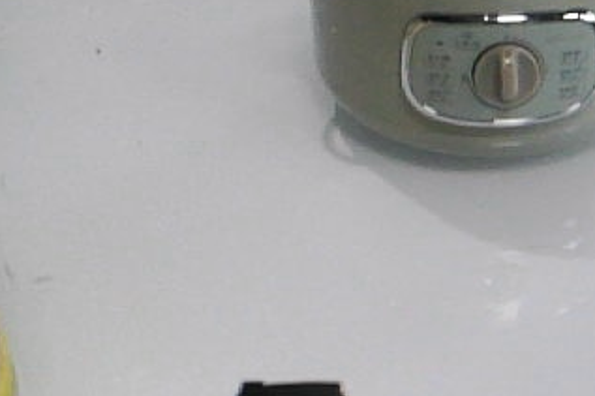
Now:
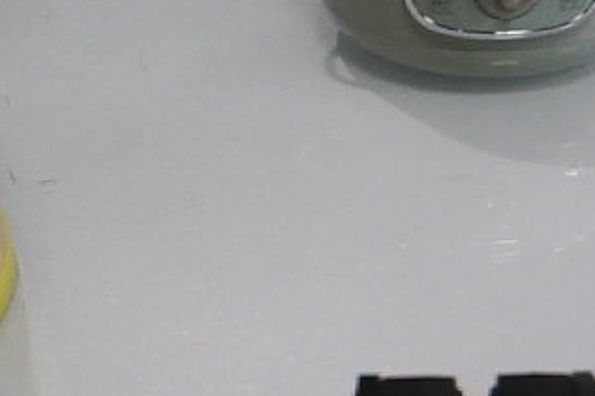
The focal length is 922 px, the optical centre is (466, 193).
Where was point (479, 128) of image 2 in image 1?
[478, 213]
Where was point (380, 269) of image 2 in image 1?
[378, 382]
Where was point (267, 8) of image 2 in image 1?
[264, 70]
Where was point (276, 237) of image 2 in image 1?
[274, 344]
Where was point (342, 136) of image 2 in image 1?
[340, 222]
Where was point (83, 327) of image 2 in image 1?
out of view
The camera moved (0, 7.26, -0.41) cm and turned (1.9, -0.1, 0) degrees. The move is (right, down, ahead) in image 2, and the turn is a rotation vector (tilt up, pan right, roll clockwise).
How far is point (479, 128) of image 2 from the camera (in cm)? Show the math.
In image 1: (478, 213)
Lens distortion: small
Corrected for the turn = (478, 213) rotated by (-1.9, 0.1, 0) degrees = (480, 244)
Parallax in y = 244 − 128 = 116 px
Pixels from centre = 244 − 193 = 51 px
Depth = (focal length × move down − pixels from centre × move ahead) ÷ parallax = (922 × 7.26 − 51 × (-0.41)) ÷ 116 = (6693.72 − (-20.91)) ÷ 116 = 6714.63 ÷ 116 = 57.9 cm
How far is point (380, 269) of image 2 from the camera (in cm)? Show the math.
In image 1: (378, 382)
Lens distortion: small
Corrected for the turn = (378, 382) rotated by (-1.9, 0.1, 0) degrees = (379, 414)
Parallax in y = 414 − 269 = 145 px
Pixels from centre = 414 − 193 = 221 px
Depth = (focal length × move down − pixels from centre × move ahead) ÷ parallax = (922 × 7.26 − 221 × (-0.41)) ÷ 145 = (6693.72 − (-90.61)) ÷ 145 = 6784.33 ÷ 145 = 46.8 cm
